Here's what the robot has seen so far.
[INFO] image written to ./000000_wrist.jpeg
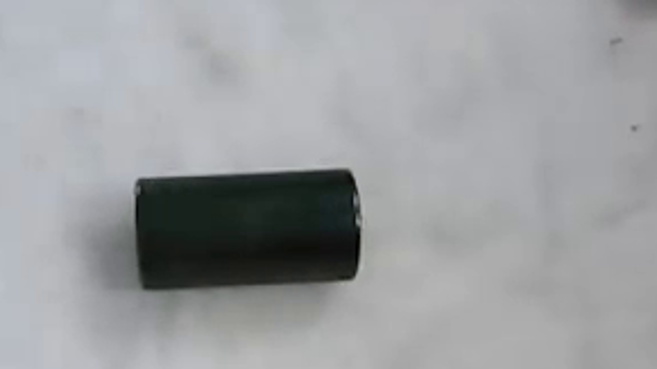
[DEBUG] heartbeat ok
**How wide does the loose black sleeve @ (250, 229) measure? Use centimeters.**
Looks like 1.6 centimetres.

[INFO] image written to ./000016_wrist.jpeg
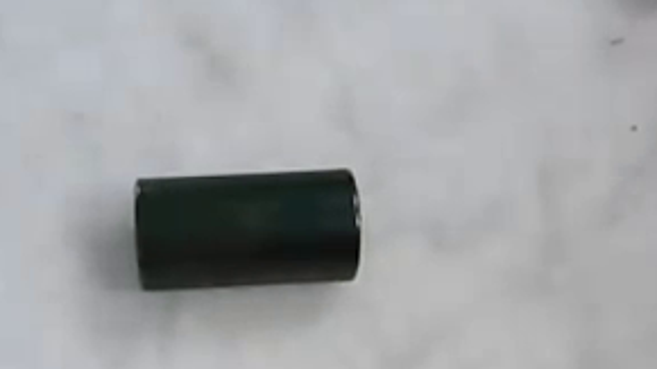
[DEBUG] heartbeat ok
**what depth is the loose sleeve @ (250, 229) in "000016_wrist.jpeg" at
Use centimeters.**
The loose sleeve @ (250, 229) in "000016_wrist.jpeg" sits about 15.2 centimetres away.

